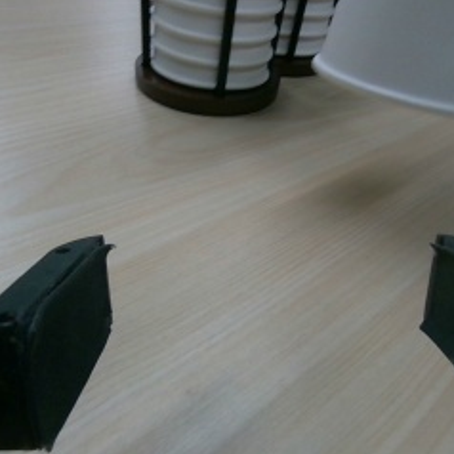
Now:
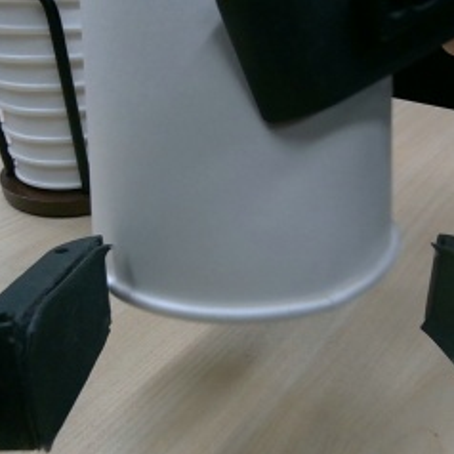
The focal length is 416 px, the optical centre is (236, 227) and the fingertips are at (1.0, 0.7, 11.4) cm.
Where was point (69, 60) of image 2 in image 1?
out of view
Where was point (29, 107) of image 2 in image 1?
[186, 0]
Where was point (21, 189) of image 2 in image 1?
[156, 80]
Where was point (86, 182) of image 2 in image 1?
[221, 85]
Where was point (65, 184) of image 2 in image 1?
[202, 82]
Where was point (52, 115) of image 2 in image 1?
[208, 12]
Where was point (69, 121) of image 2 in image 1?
[224, 22]
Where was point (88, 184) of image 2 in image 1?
[223, 87]
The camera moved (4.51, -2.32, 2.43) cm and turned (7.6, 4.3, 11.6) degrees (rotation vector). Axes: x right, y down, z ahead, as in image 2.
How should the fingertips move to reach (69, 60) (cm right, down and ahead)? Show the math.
In image 1: out of view, so can't triangulate
Estimated depth ≈ 21.4 cm
Right of the camera ≈ -8.7 cm
Down from the camera ≈ -8.7 cm
From the fingertips = (right, down, depth) - fingertips = (-8.7, -8.7, 21.4) - (1.0, 0.7, 11.4) = (-9.7, -9.4, 10.0) cm
Would closing now pinch that exact spot? no
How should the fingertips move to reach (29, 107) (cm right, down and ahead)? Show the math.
In image 1: (186, 0)
Lens distortion: small
With the camera's turn undone = (186, 0) rotated by (-7.6, -4.3, -11.6) degrees = (120, 81)
Parallax in x = 120 - 29 = 91 px
Pixels from centre = 120 - 236 = -116 px
Depth = (focal length · move right - pixels from centre · move ahead) / parallax = (416 · 4.51 - (-116) · 2.43) / 91 = (1876.16 - (-281.88)) / 91 = 2158.04 / 91 = 23.7 cm
Right of the camera = (x - centre x) · depth / focal length = (29 - 236) · 23.7 / 416 = -11.8 cm
Down from the camera = (y - centre y) · depth / focal length = (107 - 227) · 23.7 / 416 = -6.8 cm
From the fingertips = (right, down, depth) - fingertips = (-11.8, -6.8, 23.7) - (1.0, 0.7, 11.4) = (-12.8, -7.5, 12.3) cm
Would closing now pinch that exact spot? no
